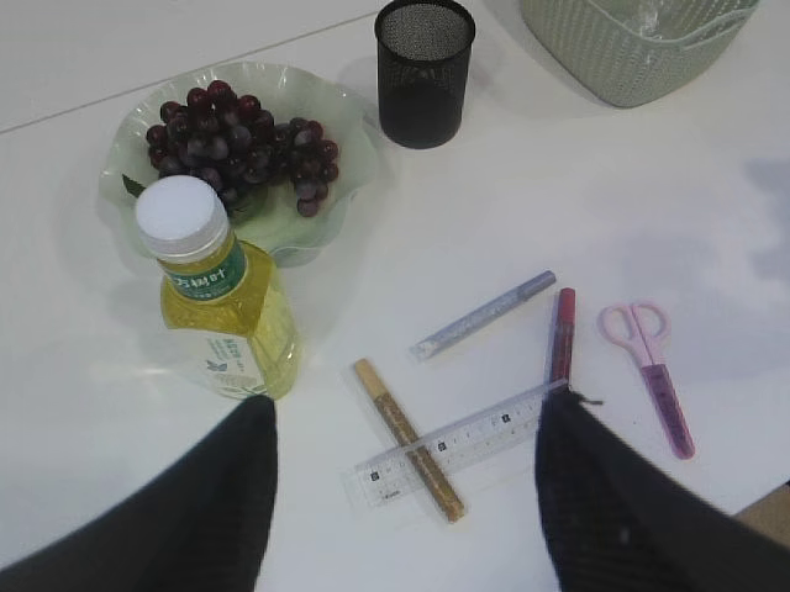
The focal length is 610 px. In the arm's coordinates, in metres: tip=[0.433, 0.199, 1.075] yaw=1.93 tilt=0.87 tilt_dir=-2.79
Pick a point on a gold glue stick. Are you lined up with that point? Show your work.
Gold glue stick: pixel (407, 437)
Where the gripper would land if lowered vertically: (392, 556)
Error right in the picture ≈ 0.010 m
Error up in the picture ≈ 0.075 m
Picture right, in the arm's axes = (cos(yaw), sin(yaw)) = (cos(1.93), sin(1.93)) = (-0.352, 0.936)
Picture up, in the arm's axes = (-sin(yaw), cos(yaw)) = (-0.936, -0.352)
Move = error right * picture right + error up * picture up = 0.010 * (-0.352, 0.936) + 0.075 * (-0.936, -0.352) = (-0.074, -0.017) m
New position = tip + move = (0.433, 0.199) + (-0.074, -0.017) = (0.359, 0.182) m
Length of the move = sqrt((-0.074)^2 + (-0.017)^2) = 0.076 m
Lined up (within 0.02 m)? 0.076 >= 0.02, so no
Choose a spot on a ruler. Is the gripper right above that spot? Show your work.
Ruler: pixel (494, 432)
Where the gripper would land if lowered vertically: (392, 556)
Error right in the picture ≈ 0.072 m
Error up in the picture ≈ 0.081 m
Picture right, in the arm's axes = (cos(yaw), sin(yaw)) = (cos(1.93), sin(1.93)) = (-0.352, 0.936)
Picture up, in the arm's axes = (-sin(yaw), cos(yaw)) = (-0.936, -0.352)
Move = error right * picture right + error up * picture up = 0.072 * (-0.352, 0.936) + 0.081 * (-0.936, -0.352) = (-0.101, 0.039) m
New position = tip + move = (0.433, 0.199) + (-0.101, 0.039) = (0.332, 0.238) m
Length of the move = sqrt((-0.101)^2 + 0.039^2) = 0.108 m
Lined up (within 0.02 m)? 0.108 >= 0.02, so no
